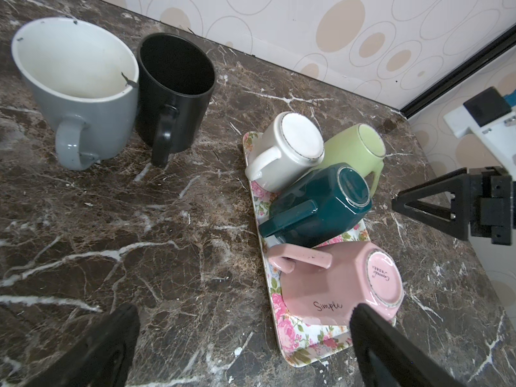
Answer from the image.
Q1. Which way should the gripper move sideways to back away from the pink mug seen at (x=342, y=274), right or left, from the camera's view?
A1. left

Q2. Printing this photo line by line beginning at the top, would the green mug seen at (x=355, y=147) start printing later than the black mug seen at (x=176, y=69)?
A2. yes

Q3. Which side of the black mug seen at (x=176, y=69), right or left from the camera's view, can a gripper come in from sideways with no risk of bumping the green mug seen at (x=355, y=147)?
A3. left

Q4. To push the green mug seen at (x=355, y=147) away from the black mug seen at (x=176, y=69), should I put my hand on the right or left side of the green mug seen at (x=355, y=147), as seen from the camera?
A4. left

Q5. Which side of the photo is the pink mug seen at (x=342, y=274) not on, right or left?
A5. left

